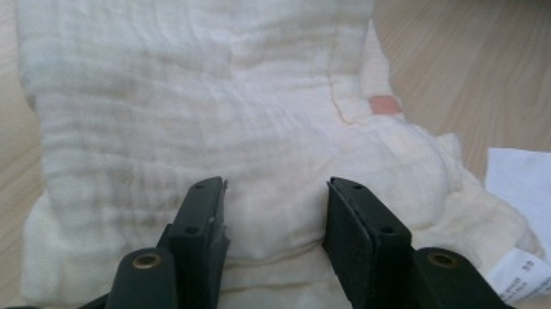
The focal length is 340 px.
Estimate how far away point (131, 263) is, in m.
0.070
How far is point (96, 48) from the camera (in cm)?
11.0
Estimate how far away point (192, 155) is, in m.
0.108
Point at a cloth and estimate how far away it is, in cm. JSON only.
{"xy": [187, 90], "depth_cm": 12.3}
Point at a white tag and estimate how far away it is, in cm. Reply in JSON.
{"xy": [522, 278], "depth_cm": 10.2}
